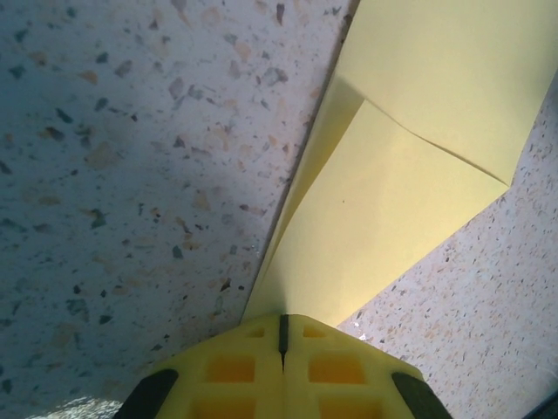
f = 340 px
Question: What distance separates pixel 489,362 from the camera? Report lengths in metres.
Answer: Maybe 0.194 m.

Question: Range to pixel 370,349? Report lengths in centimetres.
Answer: About 7.1 cm from the camera.

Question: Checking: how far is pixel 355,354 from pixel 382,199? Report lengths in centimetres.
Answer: They're about 4.6 cm apart.

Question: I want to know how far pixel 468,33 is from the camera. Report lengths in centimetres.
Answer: 9.7 cm.

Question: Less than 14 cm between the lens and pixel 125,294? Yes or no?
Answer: yes

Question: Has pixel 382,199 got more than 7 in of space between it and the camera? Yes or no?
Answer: no

